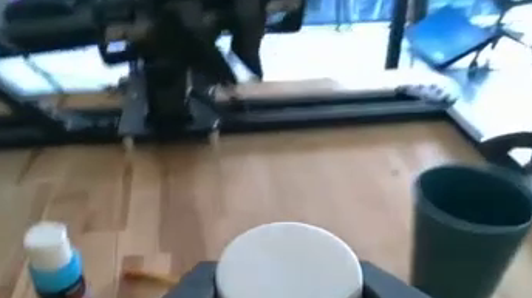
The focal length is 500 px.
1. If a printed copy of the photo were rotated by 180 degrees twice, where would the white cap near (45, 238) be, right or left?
Left.
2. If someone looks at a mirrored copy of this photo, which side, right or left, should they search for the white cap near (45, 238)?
Right.
